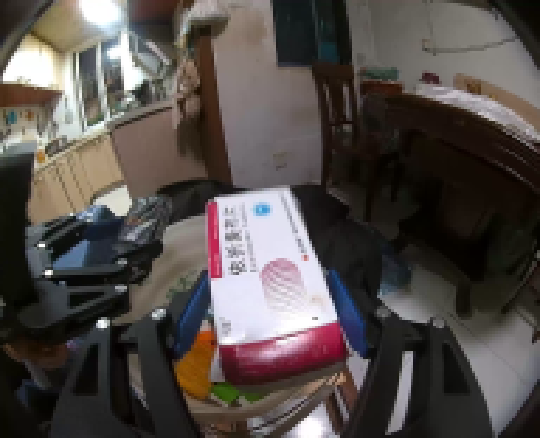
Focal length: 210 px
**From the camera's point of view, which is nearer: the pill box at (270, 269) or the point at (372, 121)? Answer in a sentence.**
Of the point at (372, 121) and the pill box at (270, 269), the one nearer the lens is the pill box at (270, 269).

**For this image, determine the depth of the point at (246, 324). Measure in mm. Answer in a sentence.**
The range from the camera to the point at (246, 324) is 87 mm.

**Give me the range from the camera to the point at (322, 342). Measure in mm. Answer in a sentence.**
Relative to the camera, the point at (322, 342) sits at a depth of 82 mm.

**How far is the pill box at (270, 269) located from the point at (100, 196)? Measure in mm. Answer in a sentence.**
The direct distance between the pill box at (270, 269) and the point at (100, 196) works out to 2953 mm.

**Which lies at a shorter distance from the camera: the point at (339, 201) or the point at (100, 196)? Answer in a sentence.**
Of the two, the point at (339, 201) and the point at (100, 196), the one nearest the camera is the point at (339, 201).

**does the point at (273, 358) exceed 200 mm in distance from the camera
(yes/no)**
No.

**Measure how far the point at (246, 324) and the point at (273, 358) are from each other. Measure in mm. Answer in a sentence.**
The direct distance between the point at (246, 324) and the point at (273, 358) works out to 20 mm.

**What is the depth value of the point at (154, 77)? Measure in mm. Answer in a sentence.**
Looking through the camera, the point at (154, 77) is about 1568 mm away.

